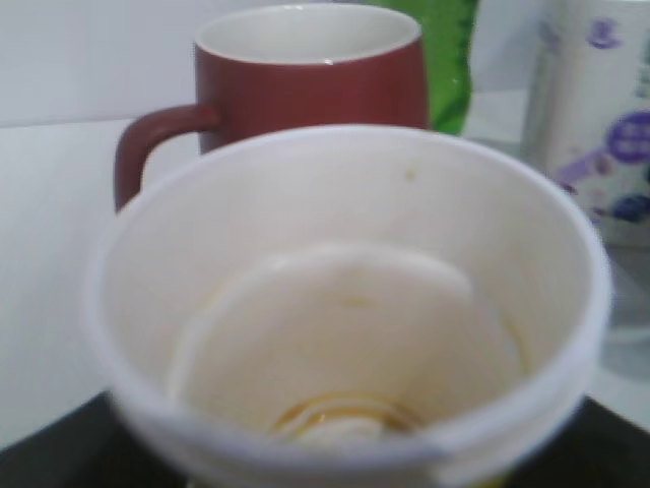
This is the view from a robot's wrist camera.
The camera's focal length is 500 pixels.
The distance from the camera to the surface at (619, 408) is 14 cm.
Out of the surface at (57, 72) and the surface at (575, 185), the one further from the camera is the surface at (57, 72).
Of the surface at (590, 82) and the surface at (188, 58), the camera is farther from the surface at (188, 58).
